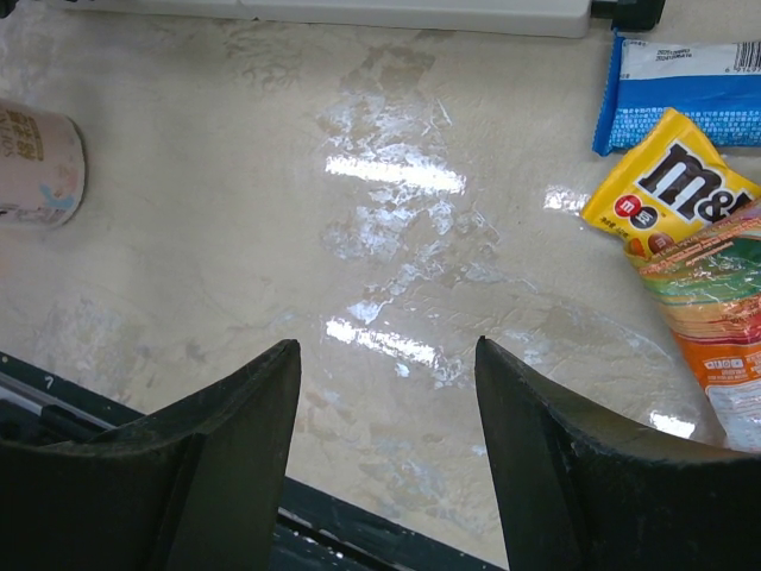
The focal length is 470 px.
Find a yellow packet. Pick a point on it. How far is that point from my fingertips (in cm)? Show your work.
Where the fingertips would meet: at (385, 349), depth: about 14.9 cm
Yellow packet: at (672, 187), depth: about 23.3 cm
Ahead = object depth - fingertip depth = 23.3 - 14.9 = 8.4 cm
Right of the fingertips: about 14.3 cm
Down from the fingertips: about -7.1 cm
Straight-line distance = sqrt(ahead^2 + right^2 + down^2) = sqrt(8.4^2 + 14.3^2 + (-7.1)^2) = 18.0 cm
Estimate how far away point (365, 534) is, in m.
0.333
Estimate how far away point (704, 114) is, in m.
0.223
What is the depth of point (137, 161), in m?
0.397
